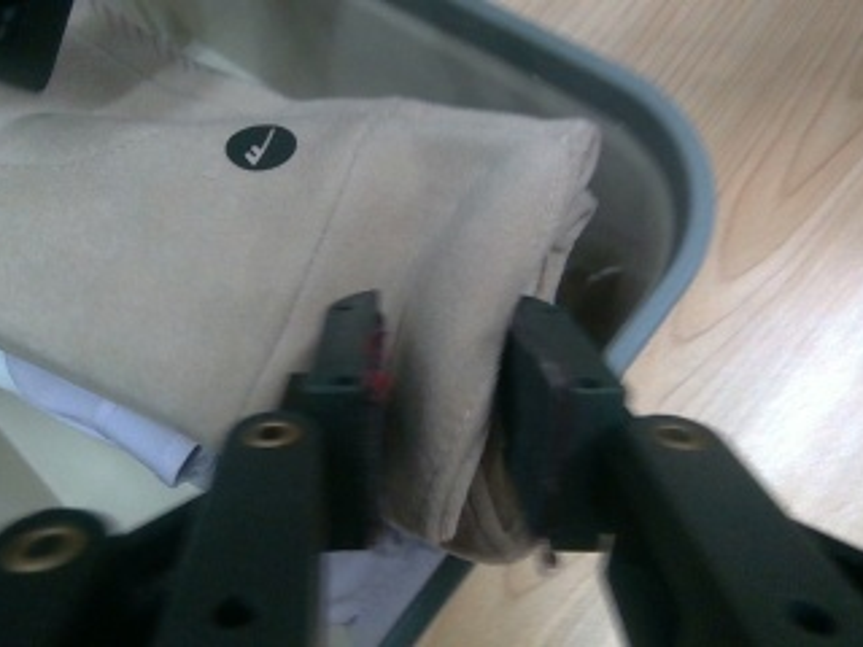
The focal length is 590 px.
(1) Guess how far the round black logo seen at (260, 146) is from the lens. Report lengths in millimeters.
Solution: 122
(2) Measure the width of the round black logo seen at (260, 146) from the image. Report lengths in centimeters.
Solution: 1.4
